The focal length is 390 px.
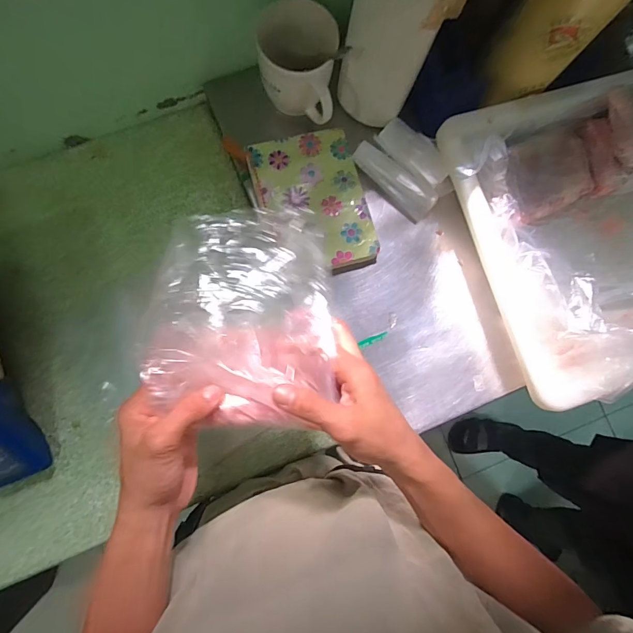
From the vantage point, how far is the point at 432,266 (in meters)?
0.587

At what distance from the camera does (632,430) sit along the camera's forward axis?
4.704ft

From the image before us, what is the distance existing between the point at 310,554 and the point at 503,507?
1.261 m

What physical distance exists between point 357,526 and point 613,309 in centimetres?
50.7

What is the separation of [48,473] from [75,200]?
15.72 inches

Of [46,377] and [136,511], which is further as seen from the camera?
[46,377]

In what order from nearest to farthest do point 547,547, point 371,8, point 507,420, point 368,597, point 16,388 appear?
1. point 368,597
2. point 371,8
3. point 16,388
4. point 547,547
5. point 507,420

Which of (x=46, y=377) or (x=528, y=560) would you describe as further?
(x=46, y=377)

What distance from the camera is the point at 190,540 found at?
424mm

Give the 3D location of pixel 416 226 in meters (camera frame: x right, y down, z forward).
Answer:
(0.151, -0.137, 0.597)

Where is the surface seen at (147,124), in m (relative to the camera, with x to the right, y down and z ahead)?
(-0.270, -0.306, 0.628)

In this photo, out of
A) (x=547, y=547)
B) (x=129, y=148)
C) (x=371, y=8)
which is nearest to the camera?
(x=371, y=8)

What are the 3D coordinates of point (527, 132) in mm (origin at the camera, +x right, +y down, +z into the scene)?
(307, -269, 575)

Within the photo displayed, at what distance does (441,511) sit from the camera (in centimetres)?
33.6

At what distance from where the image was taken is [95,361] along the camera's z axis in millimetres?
583

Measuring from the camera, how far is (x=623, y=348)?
0.508m

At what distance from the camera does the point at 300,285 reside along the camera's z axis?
37.4cm

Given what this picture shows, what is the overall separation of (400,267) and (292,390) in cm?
33.3

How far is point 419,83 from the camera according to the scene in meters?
0.547

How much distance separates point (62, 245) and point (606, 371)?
30.45 inches

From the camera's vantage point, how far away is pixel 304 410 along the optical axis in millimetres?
313

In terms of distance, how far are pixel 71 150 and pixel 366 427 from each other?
62.7 centimetres

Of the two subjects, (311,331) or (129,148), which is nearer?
(311,331)
